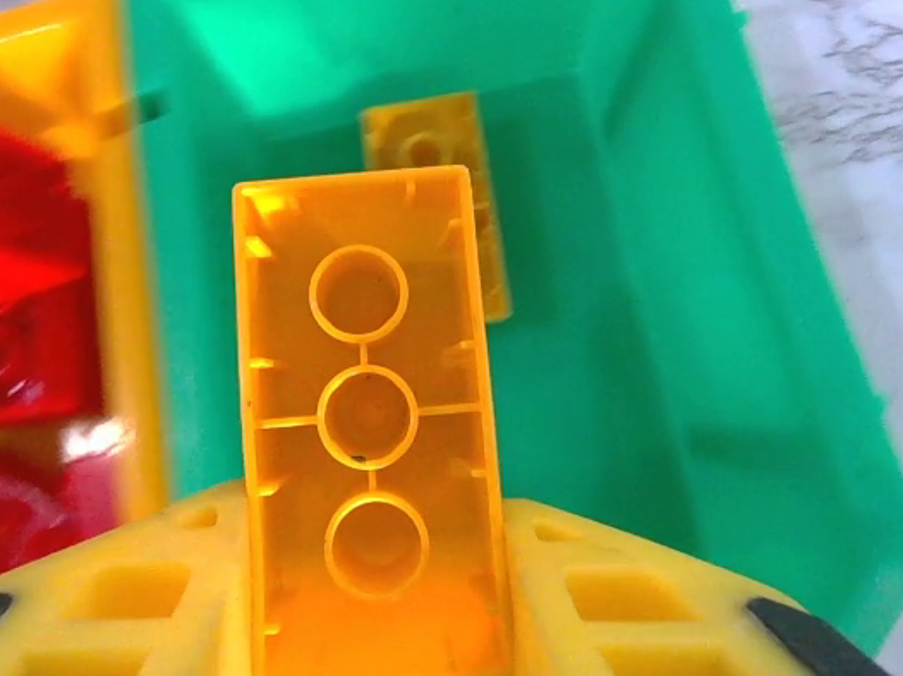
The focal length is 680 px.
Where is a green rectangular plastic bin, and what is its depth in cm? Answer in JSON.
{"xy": [685, 402], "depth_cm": 17.1}
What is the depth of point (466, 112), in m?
0.184
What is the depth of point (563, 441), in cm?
18.6
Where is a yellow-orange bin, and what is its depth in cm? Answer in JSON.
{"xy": [33, 67], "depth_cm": 15.7}
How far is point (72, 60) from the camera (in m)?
0.156
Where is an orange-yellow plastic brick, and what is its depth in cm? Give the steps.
Position in the image: (376, 546)
Edges: (246, 434), (493, 419)
Span in the image = √((493 - 246)² + (434 - 419)²) = 247 px
True span ≈ 2.9 cm
Distance = focal length × true span / span in the image = 680 × 2.9 / 247 = 8.0 cm
